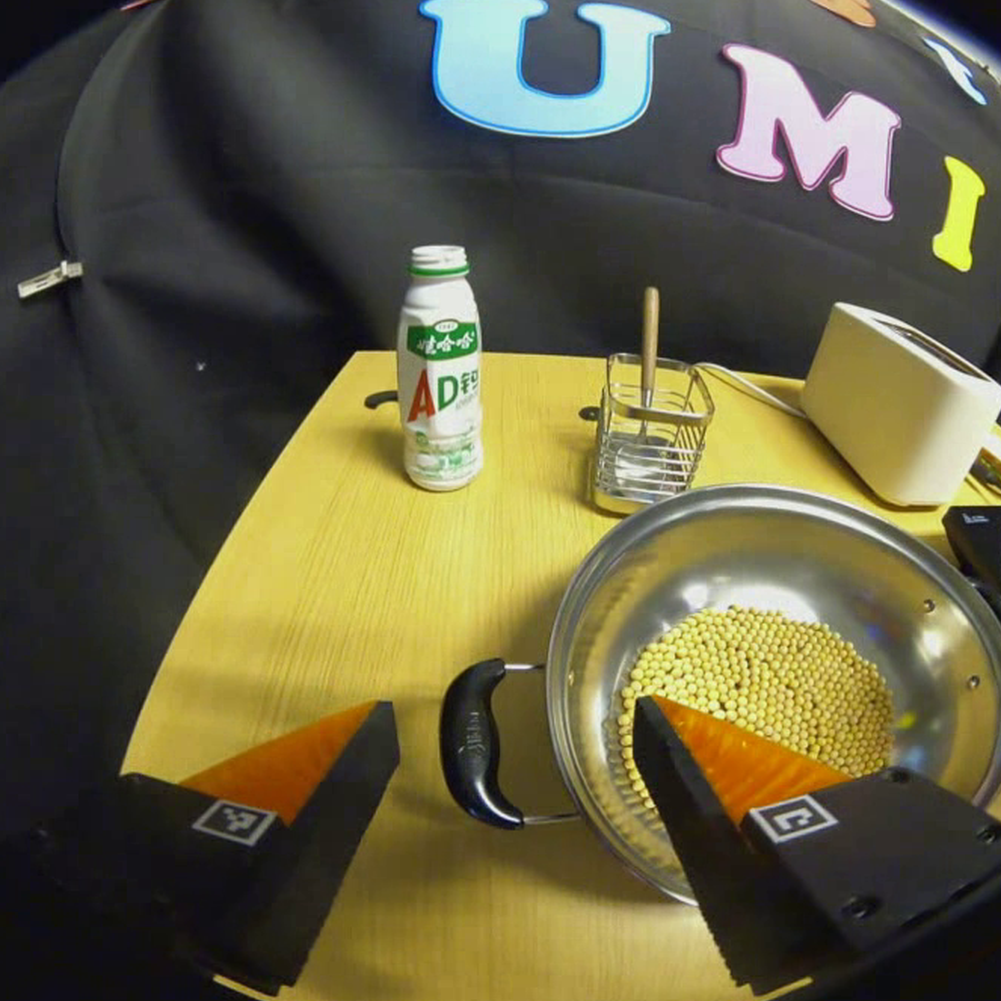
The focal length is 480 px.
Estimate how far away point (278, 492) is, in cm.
34.6
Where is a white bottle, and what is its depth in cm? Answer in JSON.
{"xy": [435, 316], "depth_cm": 27.8}
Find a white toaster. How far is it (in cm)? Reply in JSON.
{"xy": [899, 399], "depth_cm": 34.4}
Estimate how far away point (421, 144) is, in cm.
43.7
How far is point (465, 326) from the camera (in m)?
0.29
